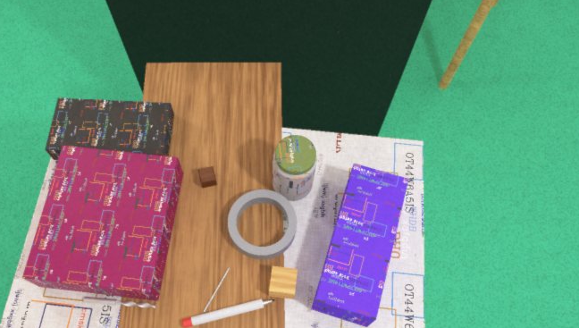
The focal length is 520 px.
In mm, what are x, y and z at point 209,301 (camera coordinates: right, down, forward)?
(-112, 193, 728)

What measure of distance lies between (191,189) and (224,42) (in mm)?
418

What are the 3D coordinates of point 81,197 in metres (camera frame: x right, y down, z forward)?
(-0.293, 0.047, 0.729)

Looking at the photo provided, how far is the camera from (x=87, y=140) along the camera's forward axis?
79.0 cm

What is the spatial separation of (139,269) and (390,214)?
0.35 metres

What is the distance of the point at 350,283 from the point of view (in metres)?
0.68

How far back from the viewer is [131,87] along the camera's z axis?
1.60 m

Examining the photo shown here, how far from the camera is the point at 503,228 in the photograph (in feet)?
4.74

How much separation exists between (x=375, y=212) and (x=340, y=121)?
25.58 inches

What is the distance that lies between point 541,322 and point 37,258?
1.20m

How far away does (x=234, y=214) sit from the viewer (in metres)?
0.76

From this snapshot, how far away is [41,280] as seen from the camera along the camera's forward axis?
0.68 meters

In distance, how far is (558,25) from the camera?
5.751 ft

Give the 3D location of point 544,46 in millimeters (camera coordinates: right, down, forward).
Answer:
(809, -373, 1715)

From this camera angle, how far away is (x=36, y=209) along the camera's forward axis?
78.0cm

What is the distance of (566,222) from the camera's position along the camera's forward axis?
1.46 meters
